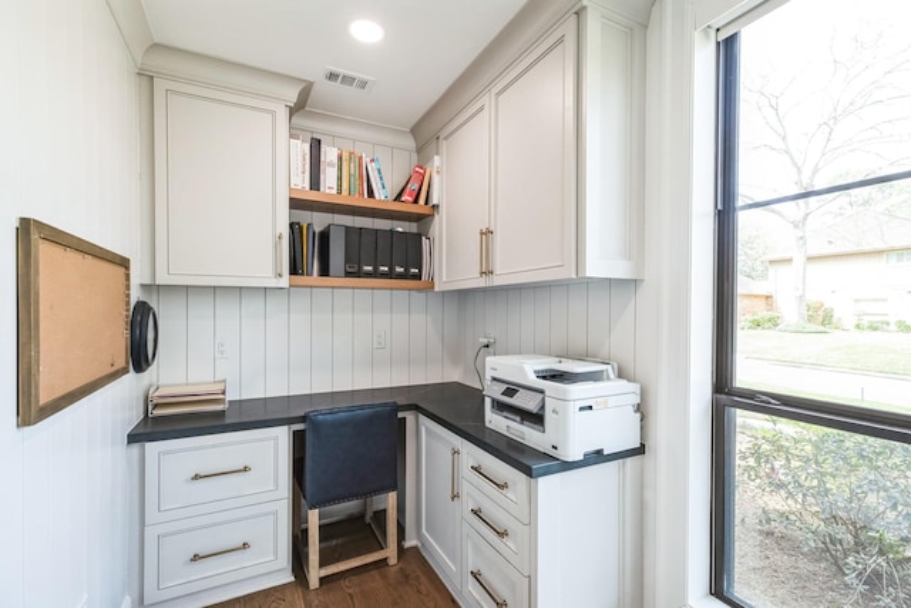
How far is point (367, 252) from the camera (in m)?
2.436
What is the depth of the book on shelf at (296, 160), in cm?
223.6
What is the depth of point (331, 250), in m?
2.361
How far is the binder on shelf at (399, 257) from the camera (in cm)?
252.9
